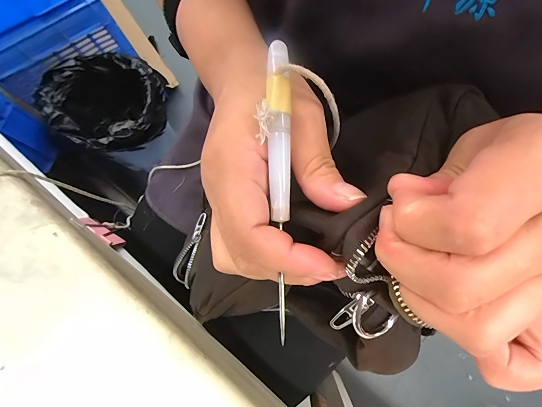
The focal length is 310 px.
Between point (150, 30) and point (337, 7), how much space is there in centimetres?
140.7

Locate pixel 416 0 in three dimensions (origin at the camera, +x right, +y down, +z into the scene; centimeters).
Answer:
(7.2, -10.0, 14.5)

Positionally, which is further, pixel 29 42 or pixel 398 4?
pixel 29 42

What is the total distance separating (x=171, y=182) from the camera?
0.37 meters

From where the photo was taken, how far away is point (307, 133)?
0.14 metres

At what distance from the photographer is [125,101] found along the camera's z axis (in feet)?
3.42

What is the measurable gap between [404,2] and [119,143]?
31.25 inches

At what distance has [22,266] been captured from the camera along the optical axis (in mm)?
234

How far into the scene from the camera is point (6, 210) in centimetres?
24.4

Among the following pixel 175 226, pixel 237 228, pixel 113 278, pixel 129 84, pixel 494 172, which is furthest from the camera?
pixel 129 84

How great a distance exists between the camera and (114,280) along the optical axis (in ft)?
0.74

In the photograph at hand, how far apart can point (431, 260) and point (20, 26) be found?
109.2 cm

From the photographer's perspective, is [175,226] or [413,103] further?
[175,226]

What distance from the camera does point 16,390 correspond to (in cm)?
23.0

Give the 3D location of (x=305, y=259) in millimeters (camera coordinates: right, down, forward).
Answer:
(15, 23, 125)

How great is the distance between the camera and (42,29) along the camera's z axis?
83.8cm

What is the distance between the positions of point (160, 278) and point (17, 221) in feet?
0.46

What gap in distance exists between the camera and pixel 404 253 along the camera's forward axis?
105mm

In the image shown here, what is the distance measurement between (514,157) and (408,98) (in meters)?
0.09

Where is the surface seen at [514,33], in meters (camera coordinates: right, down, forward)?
(0.111, -0.077, 0.130)

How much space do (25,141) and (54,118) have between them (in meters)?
0.09

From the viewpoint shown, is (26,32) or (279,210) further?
(26,32)

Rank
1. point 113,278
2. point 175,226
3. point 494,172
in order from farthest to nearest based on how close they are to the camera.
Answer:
point 175,226 > point 113,278 > point 494,172
